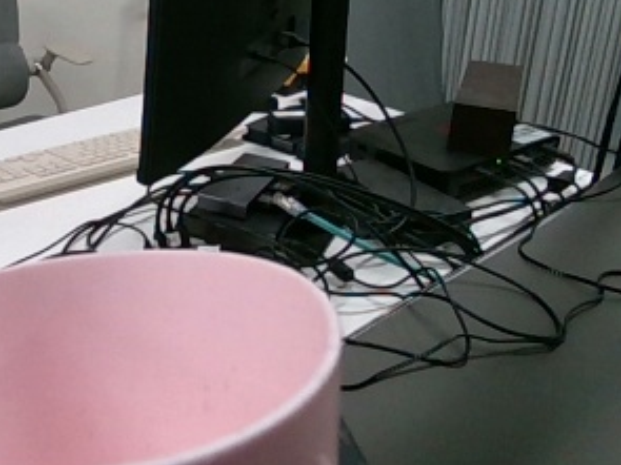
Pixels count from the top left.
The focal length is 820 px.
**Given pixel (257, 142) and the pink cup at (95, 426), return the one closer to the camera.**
the pink cup at (95, 426)

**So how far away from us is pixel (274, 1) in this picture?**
92.4 cm

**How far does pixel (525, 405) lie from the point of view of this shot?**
75.4 cm

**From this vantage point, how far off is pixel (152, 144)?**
72.4 cm

